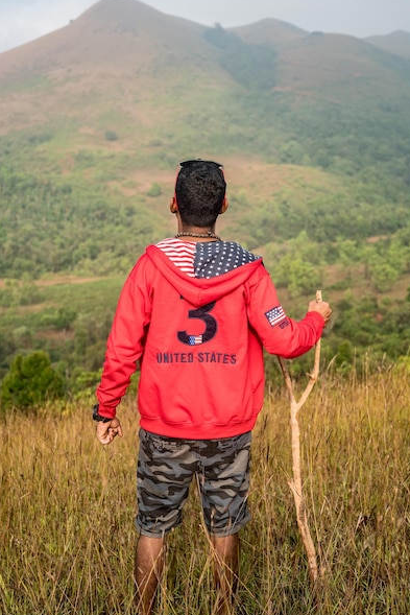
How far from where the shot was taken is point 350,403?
3356 mm

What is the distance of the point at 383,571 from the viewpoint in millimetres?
1843

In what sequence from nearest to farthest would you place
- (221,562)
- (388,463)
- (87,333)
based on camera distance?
(221,562), (388,463), (87,333)

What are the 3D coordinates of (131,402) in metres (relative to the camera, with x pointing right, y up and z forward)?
(-0.88, -1.14, 7.12)

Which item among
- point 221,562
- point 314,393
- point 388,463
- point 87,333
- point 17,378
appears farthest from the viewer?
point 87,333

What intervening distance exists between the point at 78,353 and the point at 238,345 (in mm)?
51972

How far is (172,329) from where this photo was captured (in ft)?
5.75

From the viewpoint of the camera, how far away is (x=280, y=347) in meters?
1.78

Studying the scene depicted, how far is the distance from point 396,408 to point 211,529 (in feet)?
6.06

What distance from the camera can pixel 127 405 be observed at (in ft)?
21.6

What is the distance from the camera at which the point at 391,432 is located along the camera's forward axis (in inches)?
118

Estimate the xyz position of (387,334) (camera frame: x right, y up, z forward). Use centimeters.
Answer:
(977, -145, 3176)

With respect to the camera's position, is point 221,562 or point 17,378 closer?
point 221,562

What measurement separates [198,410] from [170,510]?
350 mm

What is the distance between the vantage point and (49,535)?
221 cm

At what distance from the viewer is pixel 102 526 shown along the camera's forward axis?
219 cm

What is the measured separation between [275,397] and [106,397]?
398cm

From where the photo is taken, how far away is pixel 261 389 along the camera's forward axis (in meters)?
1.86

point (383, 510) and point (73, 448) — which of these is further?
point (73, 448)

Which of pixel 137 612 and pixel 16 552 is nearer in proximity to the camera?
pixel 137 612

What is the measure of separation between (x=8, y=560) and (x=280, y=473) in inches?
47.6

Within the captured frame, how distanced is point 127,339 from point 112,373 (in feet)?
0.37

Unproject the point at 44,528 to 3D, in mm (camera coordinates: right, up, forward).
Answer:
(-627, -863, 2317)
